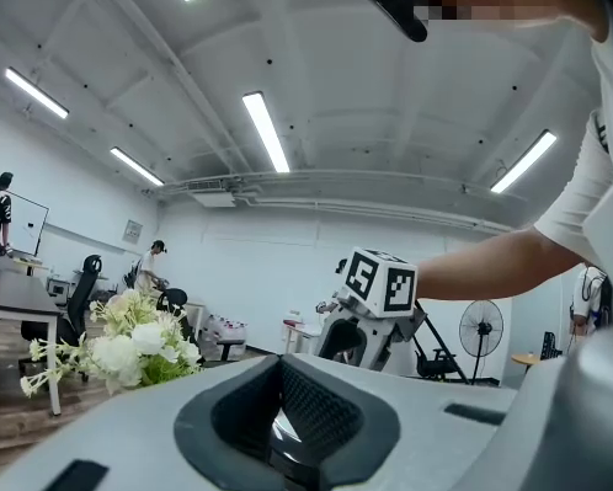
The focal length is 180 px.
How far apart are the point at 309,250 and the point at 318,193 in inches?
46.77

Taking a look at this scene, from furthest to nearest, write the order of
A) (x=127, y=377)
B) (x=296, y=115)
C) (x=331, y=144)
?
1. (x=331, y=144)
2. (x=296, y=115)
3. (x=127, y=377)

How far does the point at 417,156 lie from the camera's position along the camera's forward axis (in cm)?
313.2

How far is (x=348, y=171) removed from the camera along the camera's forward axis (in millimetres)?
2721

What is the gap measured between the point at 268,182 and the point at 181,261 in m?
2.74

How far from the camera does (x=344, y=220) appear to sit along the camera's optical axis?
12.013 ft

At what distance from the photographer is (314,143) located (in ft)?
10.38

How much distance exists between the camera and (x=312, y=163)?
3.51 metres

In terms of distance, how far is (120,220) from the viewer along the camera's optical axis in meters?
3.12

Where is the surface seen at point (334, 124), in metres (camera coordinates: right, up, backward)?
(0.488, 1.938, -2.783)

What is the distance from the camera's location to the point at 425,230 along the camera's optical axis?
3419mm

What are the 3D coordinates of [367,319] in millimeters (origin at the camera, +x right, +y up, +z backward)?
(84, -98, -238)

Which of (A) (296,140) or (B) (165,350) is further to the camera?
(A) (296,140)

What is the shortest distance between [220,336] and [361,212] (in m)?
3.24

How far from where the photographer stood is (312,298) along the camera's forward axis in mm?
3223

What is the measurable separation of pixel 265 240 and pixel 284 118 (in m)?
2.24

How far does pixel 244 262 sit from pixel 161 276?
7.684 feet

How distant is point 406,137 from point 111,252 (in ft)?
21.21

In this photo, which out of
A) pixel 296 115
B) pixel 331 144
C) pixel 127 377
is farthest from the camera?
pixel 331 144

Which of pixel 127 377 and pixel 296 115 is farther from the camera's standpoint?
pixel 296 115

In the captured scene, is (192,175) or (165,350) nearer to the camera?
(165,350)

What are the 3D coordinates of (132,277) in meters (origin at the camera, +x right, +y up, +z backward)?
(-2.760, -0.464, -2.168)

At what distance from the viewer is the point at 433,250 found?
3276 mm
